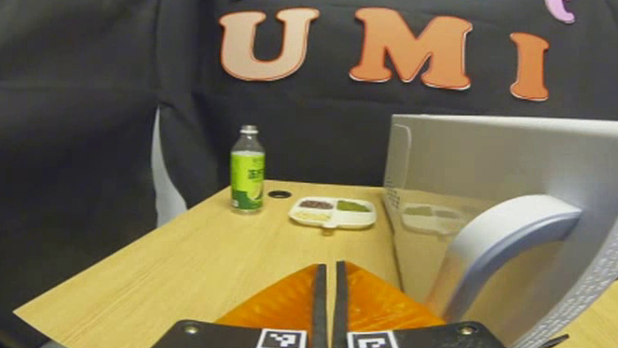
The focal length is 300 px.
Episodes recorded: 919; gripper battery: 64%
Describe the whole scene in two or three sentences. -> A light wooden table stands in front of a black cloth backdrop with large orange letters on it. On the table are a bottle with a green label, a white tray with sections of small food-like pieces, and a big silver object with a curved handle on the right. Two orange gripper fingers with black edges point in from the bottom.
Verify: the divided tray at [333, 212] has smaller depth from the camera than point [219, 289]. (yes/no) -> no
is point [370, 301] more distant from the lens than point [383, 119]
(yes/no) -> no
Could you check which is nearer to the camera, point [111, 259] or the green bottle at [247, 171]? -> point [111, 259]
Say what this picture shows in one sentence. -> A gripper with orange fingers reaches over a wooden table that holds a bottle, a white divided tray and a large silver object with a thick handle.
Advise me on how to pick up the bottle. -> Grip it gently around the middle, keeping it upright.
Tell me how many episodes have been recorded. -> 919 episodes have been recorded.
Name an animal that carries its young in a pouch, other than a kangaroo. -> A wombat carries its young in a pouch.
